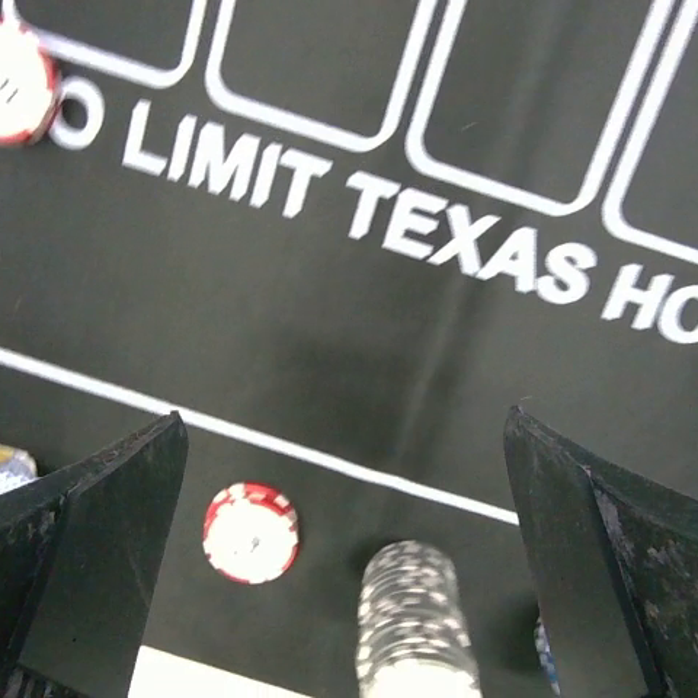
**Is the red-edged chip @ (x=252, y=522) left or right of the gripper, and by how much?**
Left: 4.3 centimeters

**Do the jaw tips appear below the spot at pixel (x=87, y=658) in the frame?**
No

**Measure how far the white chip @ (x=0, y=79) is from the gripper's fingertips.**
18.3 centimeters

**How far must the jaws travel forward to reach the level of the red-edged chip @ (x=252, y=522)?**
2.0 centimeters

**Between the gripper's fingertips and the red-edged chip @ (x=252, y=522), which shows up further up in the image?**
The gripper's fingertips

